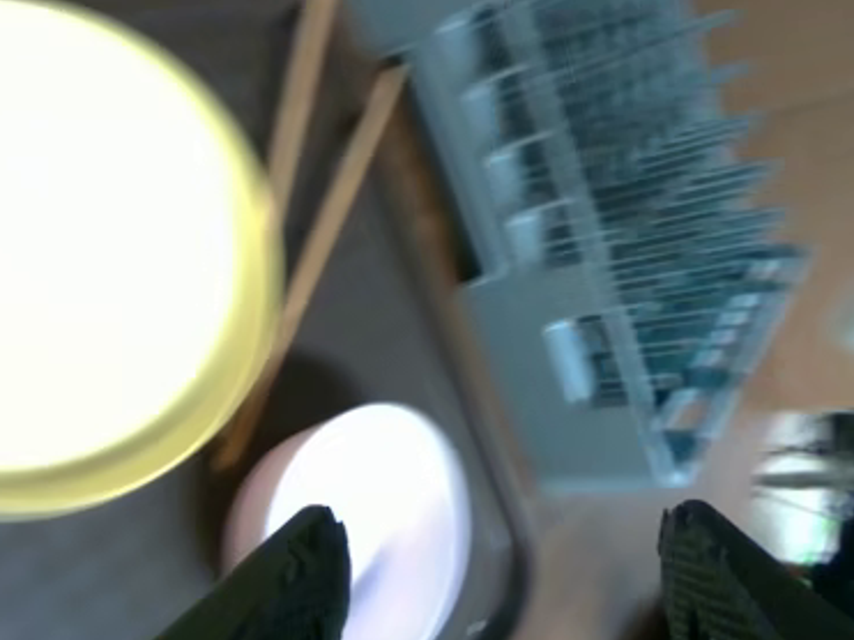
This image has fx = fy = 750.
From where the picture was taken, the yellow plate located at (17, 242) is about 0.280m away.
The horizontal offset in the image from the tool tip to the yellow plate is 0.180m to the left.
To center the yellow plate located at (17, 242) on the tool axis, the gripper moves 0.180m to the left and 0.039m down.
